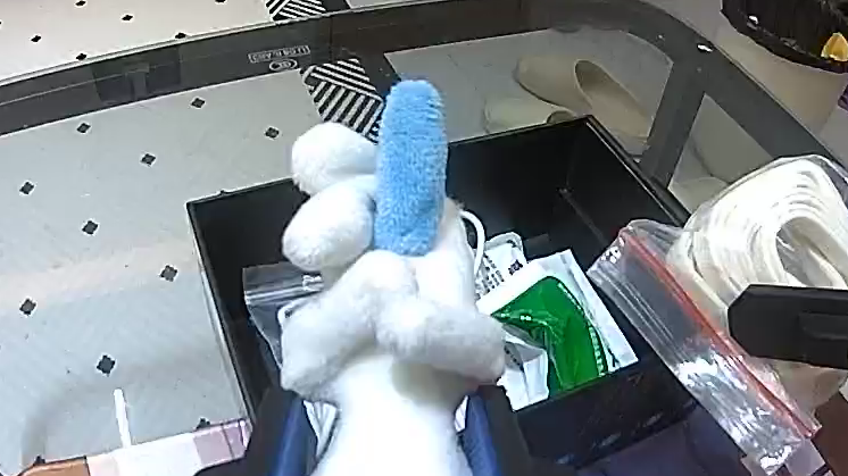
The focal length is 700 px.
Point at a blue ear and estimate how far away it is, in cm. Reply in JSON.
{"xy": [414, 142], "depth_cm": 12.5}
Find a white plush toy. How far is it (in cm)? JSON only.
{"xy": [395, 342], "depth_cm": 11.4}
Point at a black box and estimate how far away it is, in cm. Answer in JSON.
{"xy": [565, 188], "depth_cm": 32.0}
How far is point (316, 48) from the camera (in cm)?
46.5
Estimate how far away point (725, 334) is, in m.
0.163
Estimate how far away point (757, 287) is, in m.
0.155
